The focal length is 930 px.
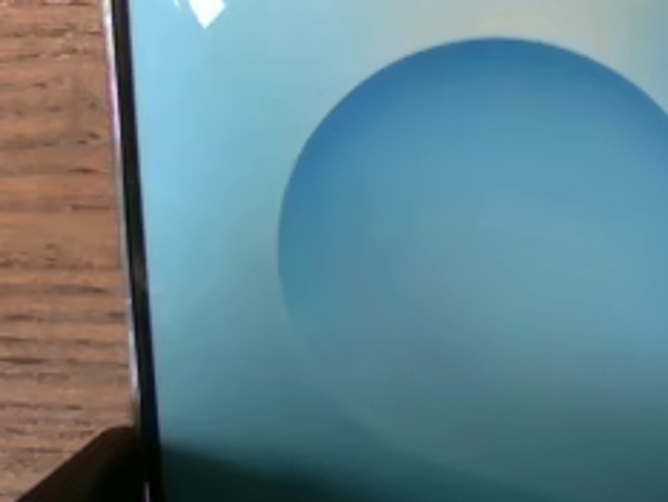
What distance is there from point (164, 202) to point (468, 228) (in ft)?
0.09

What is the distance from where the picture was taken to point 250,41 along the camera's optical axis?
8.4 cm

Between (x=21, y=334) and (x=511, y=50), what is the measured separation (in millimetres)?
60

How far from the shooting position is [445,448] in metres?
0.09

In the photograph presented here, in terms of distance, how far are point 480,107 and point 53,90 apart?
4.3 cm

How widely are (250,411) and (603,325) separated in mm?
35

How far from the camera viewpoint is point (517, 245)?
0.283 feet

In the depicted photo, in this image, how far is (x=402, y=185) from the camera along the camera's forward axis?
86mm

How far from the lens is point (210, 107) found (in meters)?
0.09

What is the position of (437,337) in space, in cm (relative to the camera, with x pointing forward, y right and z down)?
(9.0, 1.0, 0.8)

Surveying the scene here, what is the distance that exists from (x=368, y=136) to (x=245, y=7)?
0.052 feet

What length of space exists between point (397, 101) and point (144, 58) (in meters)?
0.02

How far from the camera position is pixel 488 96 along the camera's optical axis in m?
0.08

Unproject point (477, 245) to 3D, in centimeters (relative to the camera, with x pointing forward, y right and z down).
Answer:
(8.7, 1.4, -0.1)

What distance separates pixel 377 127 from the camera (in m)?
0.09

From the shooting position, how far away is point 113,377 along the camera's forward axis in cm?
10.5

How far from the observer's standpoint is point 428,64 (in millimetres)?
82

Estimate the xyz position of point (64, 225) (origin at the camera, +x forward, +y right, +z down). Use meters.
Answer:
(0.101, -0.027, -0.003)
